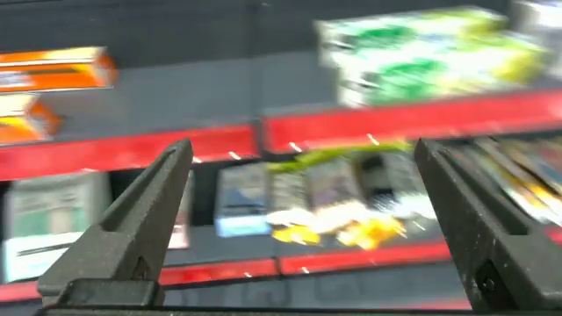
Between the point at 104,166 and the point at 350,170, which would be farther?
the point at 350,170

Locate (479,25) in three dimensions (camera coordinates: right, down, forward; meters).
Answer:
(0.265, -0.175, 0.380)

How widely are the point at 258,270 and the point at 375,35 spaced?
1.774ft

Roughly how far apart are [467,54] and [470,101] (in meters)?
0.058

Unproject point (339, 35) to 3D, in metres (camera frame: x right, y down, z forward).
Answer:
(0.078, -0.155, 0.367)

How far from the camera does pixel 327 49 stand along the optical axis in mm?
382

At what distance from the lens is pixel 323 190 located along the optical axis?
2.286 ft

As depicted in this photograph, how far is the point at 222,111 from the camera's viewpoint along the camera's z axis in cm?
35.8

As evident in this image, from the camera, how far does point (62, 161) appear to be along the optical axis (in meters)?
0.356

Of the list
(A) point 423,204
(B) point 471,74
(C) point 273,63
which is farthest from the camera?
(A) point 423,204

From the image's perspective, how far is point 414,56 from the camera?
31.7 centimetres

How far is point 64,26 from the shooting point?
0.535 meters

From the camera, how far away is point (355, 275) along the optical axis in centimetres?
96.2

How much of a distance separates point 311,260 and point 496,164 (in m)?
0.533

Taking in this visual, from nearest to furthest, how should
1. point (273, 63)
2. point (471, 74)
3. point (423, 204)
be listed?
point (471, 74)
point (273, 63)
point (423, 204)

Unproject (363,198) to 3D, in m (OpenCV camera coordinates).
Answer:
(0.191, 0.090, 0.644)

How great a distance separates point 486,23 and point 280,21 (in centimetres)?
31.2

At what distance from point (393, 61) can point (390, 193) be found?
376mm

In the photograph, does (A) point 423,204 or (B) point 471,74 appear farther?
(A) point 423,204

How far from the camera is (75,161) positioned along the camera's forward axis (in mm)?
357

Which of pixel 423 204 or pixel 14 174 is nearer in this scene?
pixel 14 174

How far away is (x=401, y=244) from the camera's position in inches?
25.28

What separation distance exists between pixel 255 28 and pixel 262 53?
91mm
